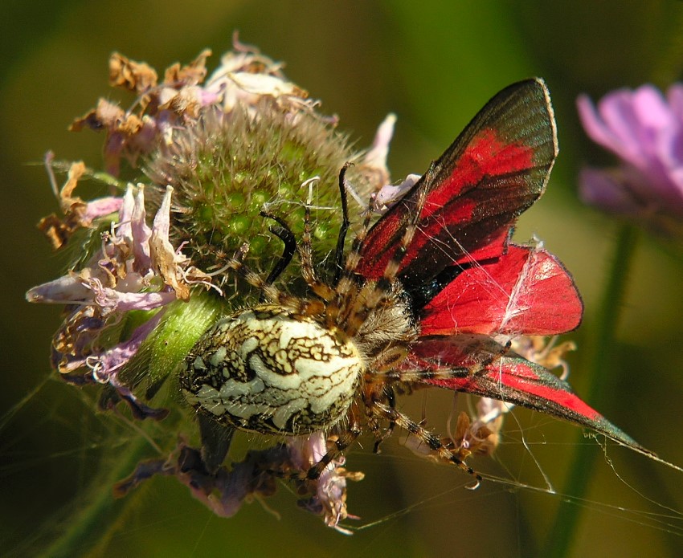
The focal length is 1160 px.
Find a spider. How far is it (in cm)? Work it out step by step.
Pixel: (312, 352)
Opposite edges: (202, 424), (406, 294)
Apparent span = √((406 − 202)² + (424 − 294)²) = 242 px
Real span ≈ 1.4 cm
Distance from the camera = focal length × real span ÷ apparent span = 1160 × 1.4 ÷ 242 = 6.7 cm
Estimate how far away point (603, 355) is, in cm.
8.4
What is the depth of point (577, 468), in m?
0.08
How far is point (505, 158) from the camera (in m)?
0.07
